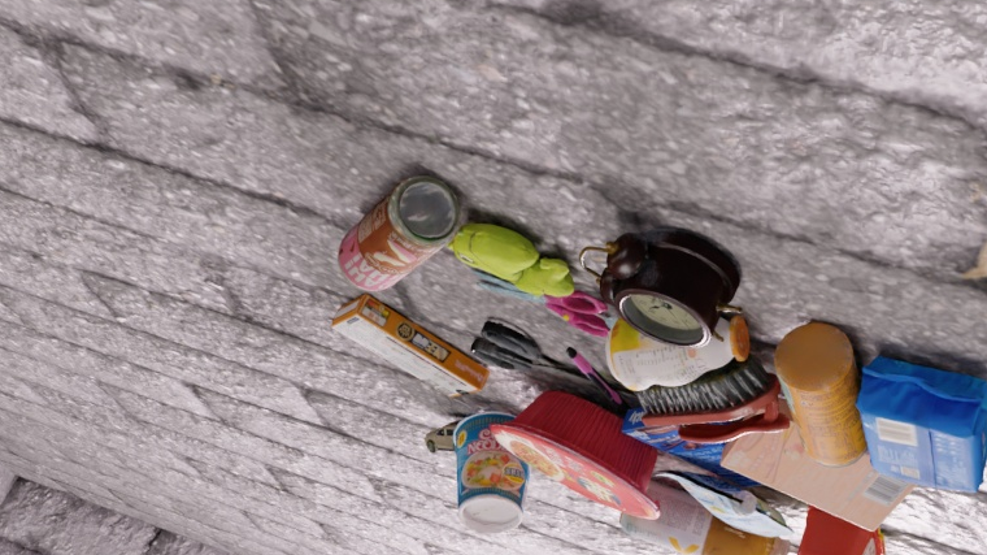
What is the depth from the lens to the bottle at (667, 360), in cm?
93.6
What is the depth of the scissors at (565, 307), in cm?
100.1
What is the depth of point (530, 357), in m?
1.14
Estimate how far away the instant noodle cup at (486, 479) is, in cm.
131.4
